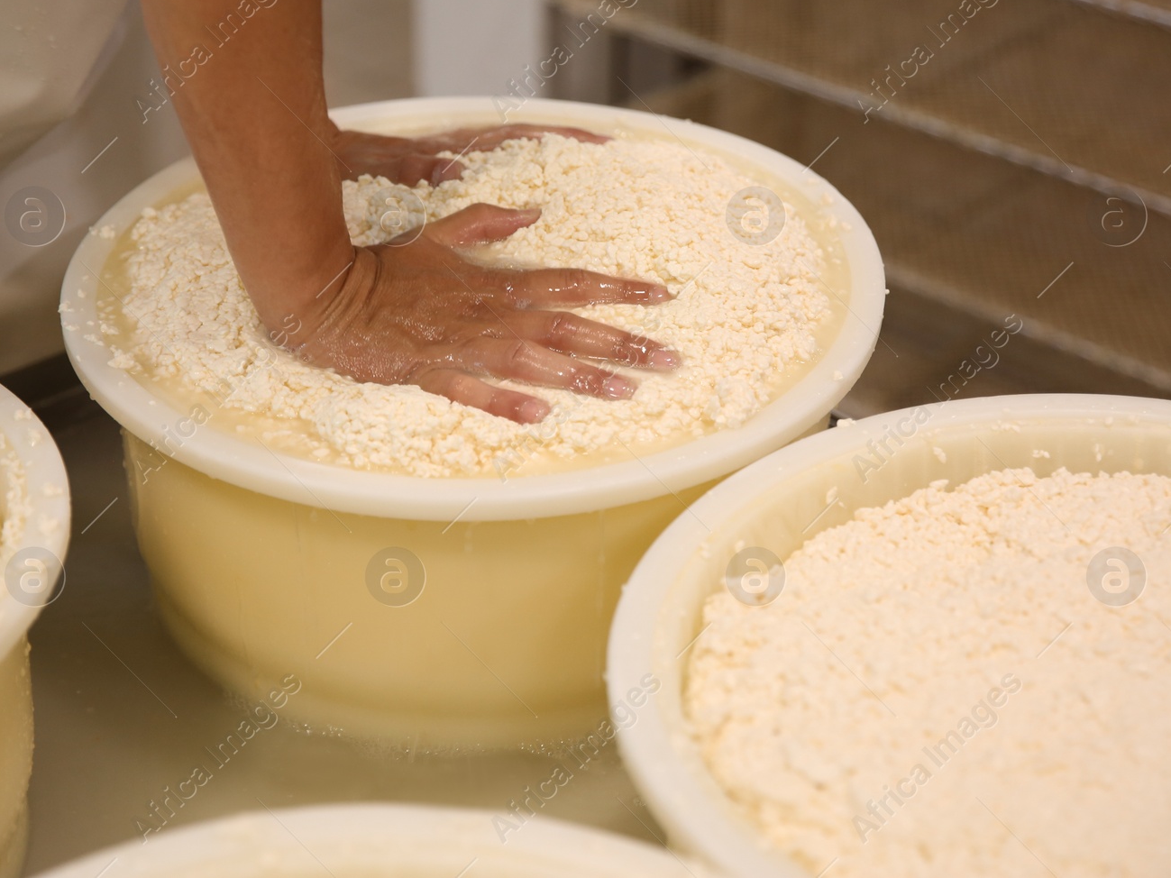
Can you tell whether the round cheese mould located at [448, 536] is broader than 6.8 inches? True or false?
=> True
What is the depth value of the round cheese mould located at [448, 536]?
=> 902 millimetres
